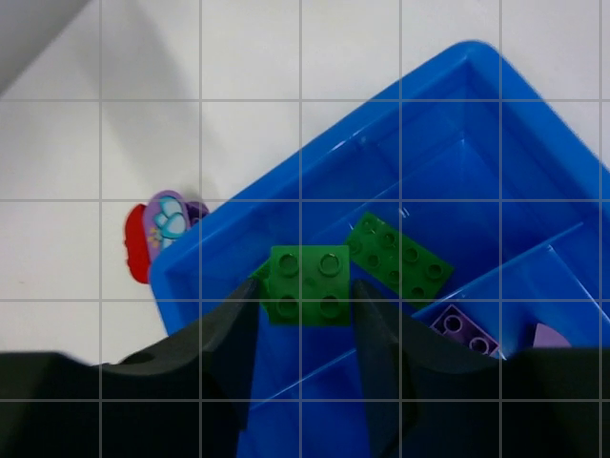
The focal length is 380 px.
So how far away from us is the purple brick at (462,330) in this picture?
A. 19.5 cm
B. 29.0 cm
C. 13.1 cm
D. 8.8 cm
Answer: A
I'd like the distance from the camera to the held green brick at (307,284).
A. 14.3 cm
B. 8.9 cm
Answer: A
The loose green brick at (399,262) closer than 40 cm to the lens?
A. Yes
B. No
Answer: A
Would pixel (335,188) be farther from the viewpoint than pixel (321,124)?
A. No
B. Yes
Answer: A
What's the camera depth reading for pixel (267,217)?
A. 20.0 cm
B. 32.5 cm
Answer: A
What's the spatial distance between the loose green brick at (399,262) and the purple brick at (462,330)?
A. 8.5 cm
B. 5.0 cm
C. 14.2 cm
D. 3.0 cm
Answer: B
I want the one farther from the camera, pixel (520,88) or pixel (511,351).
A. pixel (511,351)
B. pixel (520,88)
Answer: A
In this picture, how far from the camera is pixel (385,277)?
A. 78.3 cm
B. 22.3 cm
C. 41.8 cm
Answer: B
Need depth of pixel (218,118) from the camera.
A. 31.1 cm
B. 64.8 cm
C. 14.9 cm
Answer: A
